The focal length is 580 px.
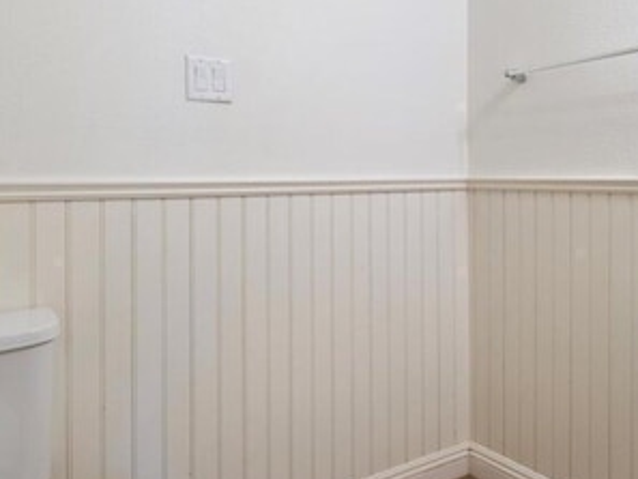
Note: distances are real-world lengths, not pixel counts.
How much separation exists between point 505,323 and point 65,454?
4.07 ft

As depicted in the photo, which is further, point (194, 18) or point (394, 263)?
point (394, 263)

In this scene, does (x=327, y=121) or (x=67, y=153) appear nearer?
(x=67, y=153)

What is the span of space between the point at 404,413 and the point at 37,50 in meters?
1.44

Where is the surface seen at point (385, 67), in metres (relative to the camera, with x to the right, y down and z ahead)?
(0.22, -0.55, 1.79)

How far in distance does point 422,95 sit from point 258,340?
3.00 ft

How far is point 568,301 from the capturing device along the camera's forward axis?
1629 mm

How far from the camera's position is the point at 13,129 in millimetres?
1400

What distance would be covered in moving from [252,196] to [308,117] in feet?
0.93

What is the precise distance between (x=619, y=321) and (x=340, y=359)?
2.68ft

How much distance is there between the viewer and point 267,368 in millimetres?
1699

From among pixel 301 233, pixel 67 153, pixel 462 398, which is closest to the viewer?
pixel 67 153

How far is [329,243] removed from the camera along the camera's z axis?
1.75 meters

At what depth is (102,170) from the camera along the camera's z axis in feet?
4.86

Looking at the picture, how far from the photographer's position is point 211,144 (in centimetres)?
158

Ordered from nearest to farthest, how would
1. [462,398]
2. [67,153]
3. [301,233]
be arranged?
1. [67,153]
2. [301,233]
3. [462,398]

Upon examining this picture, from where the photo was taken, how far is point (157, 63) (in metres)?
1.50

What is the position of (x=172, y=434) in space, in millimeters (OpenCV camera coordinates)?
(-340, 474, 1599)

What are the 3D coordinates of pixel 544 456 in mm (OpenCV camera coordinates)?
(700, 663, 1759)

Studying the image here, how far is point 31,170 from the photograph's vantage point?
4.66 feet

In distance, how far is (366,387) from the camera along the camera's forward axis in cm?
185

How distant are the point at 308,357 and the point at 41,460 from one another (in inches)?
26.2

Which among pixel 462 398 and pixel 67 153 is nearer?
pixel 67 153
